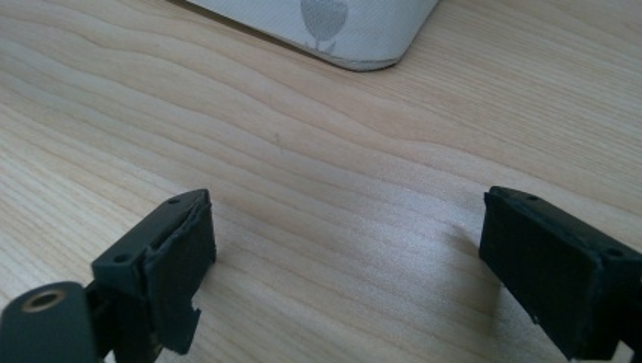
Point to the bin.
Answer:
[341,29]

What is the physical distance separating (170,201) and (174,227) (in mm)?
12

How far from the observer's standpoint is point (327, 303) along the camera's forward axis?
95mm

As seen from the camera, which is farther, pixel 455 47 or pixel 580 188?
pixel 455 47

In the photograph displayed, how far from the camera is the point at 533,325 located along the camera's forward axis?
92 mm

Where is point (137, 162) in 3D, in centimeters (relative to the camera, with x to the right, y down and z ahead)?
(-6.6, -0.7, 11.7)

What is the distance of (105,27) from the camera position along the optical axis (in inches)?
5.94

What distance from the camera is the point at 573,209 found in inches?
4.29

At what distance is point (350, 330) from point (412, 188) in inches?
1.97

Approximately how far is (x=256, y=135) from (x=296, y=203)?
0.104 ft

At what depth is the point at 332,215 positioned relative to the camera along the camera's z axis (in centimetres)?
10.8

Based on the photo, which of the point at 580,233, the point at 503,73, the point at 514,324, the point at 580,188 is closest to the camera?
the point at 580,233

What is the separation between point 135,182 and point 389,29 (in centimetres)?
10.6

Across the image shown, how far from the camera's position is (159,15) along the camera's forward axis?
15.5cm

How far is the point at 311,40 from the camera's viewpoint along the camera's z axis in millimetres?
130

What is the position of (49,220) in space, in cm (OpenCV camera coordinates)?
(-8.9, 1.3, 10.7)

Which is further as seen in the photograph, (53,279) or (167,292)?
(53,279)

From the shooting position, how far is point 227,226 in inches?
4.17
